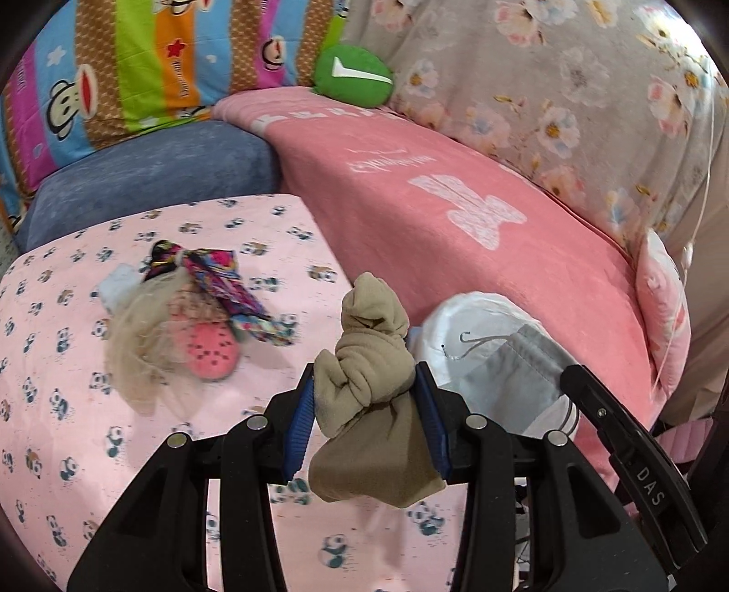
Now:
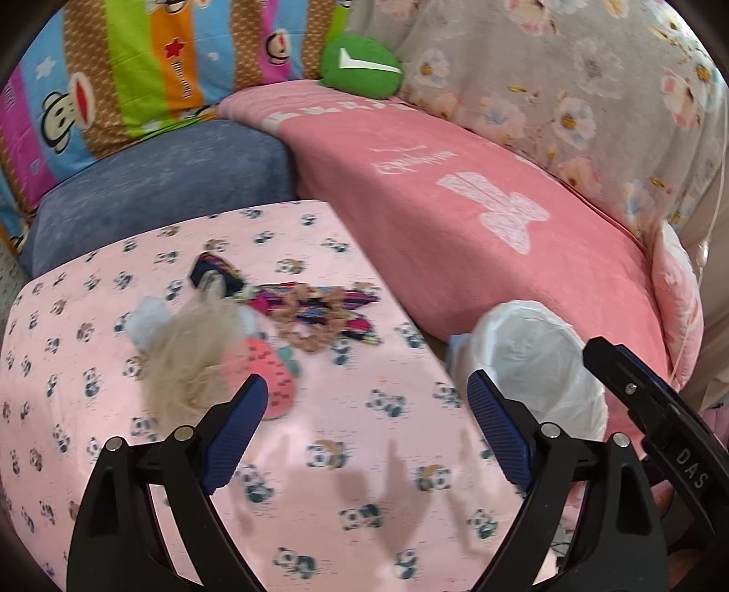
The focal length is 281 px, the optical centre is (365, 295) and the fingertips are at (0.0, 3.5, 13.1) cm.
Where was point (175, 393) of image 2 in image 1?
[130, 347]
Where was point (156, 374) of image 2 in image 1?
[116, 330]
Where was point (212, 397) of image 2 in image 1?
[161, 352]
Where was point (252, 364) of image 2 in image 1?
[198, 324]
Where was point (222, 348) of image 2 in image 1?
[173, 309]
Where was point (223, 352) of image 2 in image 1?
[174, 312]
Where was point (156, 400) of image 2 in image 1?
[113, 353]
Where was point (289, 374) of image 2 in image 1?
[231, 337]
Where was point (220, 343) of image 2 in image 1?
[172, 305]
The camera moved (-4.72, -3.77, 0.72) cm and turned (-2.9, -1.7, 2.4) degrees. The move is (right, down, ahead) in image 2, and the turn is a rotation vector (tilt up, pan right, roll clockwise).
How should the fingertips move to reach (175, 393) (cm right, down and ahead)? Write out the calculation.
In image 1: (130, 347)
Lens distortion: too large to triangulate
Depth ≈ 18.5 cm
Right of the camera ≈ -15.9 cm
Down from the camera ≈ 8.2 cm
From the fingertips = (right, down, depth) - fingertips = (-15.9, 8.2, 18.5) - (0.0, 3.5, 13.1) = (-15.9, 4.7, 5.4) cm
Would closing now pinch that exact spot? no
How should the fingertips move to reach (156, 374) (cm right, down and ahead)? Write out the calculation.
In image 1: (116, 330)
Lens distortion: too large to triangulate
Depth ≈ 19.2 cm
Right of the camera ≈ -18.6 cm
Down from the camera ≈ 7.0 cm
From the fingertips = (right, down, depth) - fingertips = (-18.6, 7.0, 19.2) - (0.0, 3.5, 13.1) = (-18.6, 3.5, 6.1) cm
Would closing now pinch that exact spot? no
